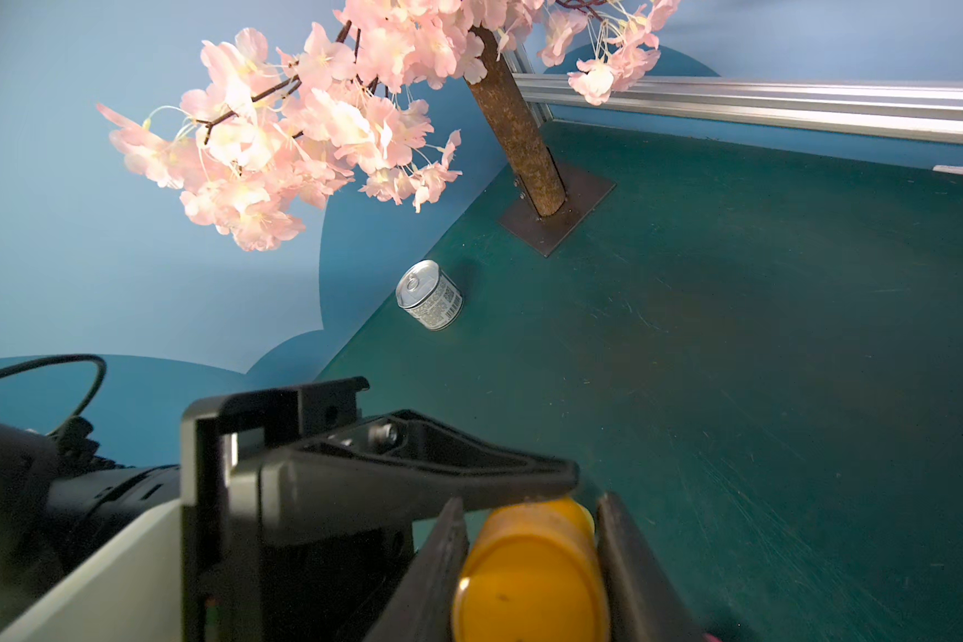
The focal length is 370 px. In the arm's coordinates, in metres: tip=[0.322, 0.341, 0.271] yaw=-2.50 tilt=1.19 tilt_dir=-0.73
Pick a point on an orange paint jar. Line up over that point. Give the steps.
Orange paint jar: at (533, 579)
Where the gripper would land: (676, 596)
Gap right in the picture: about 0.011 m, ignoring height (the point only appears left of the landing spot because of the viewpoint)
Gap up in the picture: about -0.014 m, ignoring height (the point only appears above the landing spot because of the viewpoint)
Picture right, in the arm's axes = (cos(yaw), sin(yaw)) = (cos(-2.50), sin(-2.50)) = (-0.801, -0.598)
Picture up, in the arm's axes = (-sin(yaw), cos(yaw)) = (0.598, -0.801)
Move = gap right * picture right + gap up * picture up = 0.011 * (-0.801, -0.598) + (-0.014) * (0.598, -0.801) = (-0.017, 0.005) m
Target = tip + move = (0.322, 0.341) + (-0.017, 0.005) = (0.305, 0.346) m
Distance to move = sqrt((-0.017)^2 + 0.005^2) = 0.018 m
Lined up before moving (within 0.02 m)? 0.018 < 0.02, so yes
